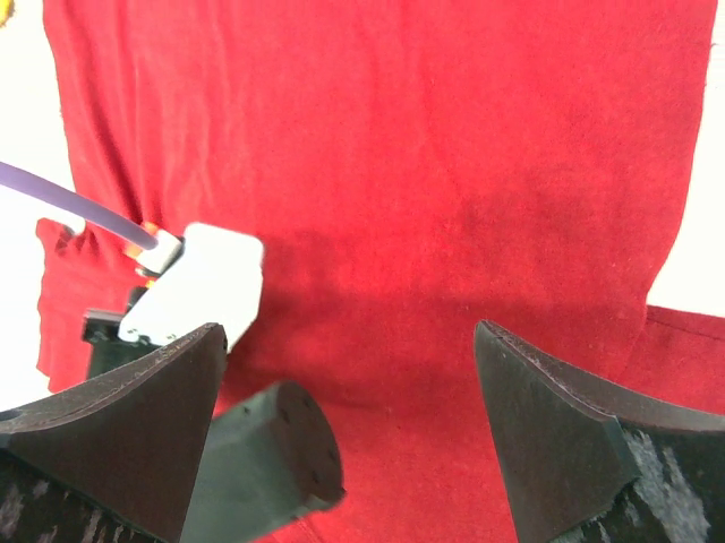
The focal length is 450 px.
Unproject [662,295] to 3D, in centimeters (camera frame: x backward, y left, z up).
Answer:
(-18.1, -12.2, -0.9)

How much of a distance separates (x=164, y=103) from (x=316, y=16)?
147 mm

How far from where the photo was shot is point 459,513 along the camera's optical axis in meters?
0.242

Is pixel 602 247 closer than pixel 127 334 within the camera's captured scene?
Yes

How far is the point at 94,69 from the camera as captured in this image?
14.60 inches

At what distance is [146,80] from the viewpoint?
337 mm

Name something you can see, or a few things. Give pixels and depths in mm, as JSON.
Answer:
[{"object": "clothing", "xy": [431, 147], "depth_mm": 225}]

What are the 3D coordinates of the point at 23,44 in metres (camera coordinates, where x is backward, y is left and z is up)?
(-0.431, 0.335, 0.225)

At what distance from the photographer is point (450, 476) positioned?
0.796ft

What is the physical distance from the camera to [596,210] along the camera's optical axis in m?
0.188

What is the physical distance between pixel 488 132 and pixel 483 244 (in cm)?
5.3

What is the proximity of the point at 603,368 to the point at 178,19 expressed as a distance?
1.129 ft

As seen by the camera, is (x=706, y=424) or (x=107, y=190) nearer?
(x=706, y=424)

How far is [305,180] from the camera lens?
0.884 feet

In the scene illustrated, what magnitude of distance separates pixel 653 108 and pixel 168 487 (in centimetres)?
21.1

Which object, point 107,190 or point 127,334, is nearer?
point 127,334

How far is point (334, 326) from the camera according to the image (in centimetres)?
27.2

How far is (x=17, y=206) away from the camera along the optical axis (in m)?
0.486
